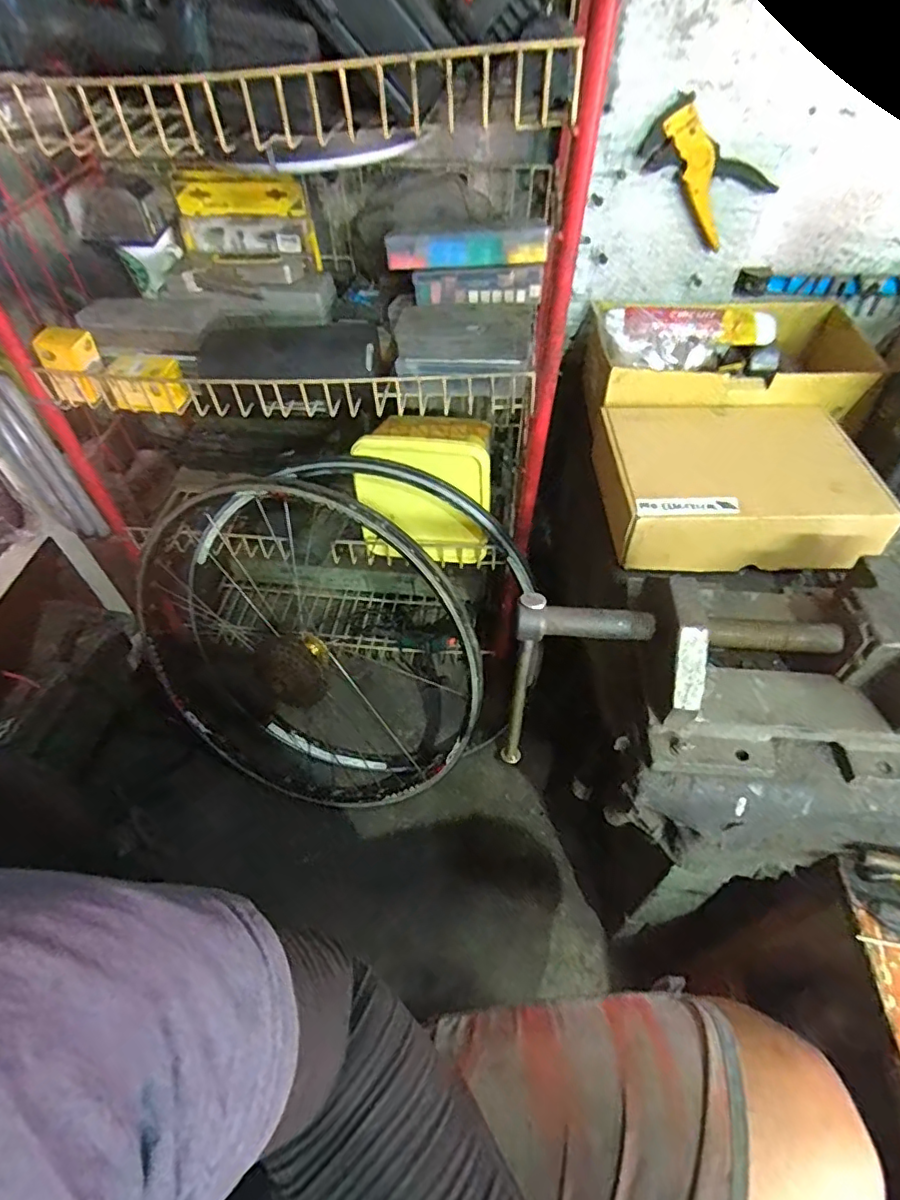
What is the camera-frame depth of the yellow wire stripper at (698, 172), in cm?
69.2
